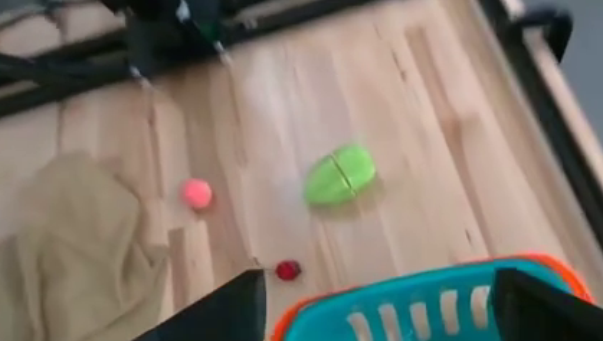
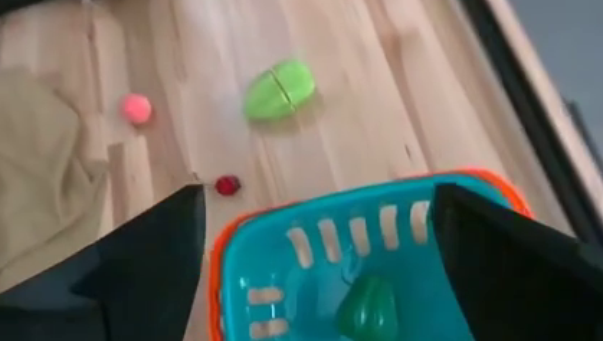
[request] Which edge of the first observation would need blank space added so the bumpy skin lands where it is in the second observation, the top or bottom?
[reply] bottom
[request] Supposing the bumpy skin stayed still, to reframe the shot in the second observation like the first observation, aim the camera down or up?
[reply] up
